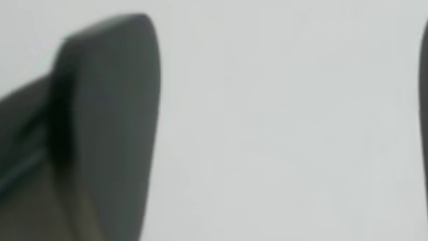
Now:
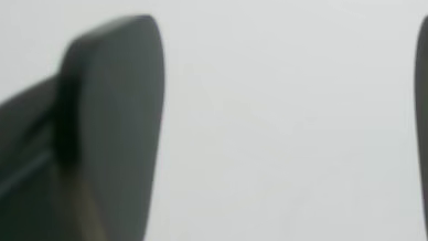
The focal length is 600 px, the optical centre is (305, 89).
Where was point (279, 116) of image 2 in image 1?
out of view
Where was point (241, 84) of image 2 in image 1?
out of view
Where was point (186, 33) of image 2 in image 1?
out of view
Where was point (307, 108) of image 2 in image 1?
out of view
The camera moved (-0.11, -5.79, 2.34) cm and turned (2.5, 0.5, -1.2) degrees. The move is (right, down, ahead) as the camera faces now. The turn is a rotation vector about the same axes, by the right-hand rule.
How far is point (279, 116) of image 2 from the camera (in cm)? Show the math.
Same point in image 1: out of view, so can't triangulate
Estimated depth ~ 23.2 cm
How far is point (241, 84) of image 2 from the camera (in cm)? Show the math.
Same point in image 1: out of view, so can't triangulate
Estimated depth ~ 24.1 cm
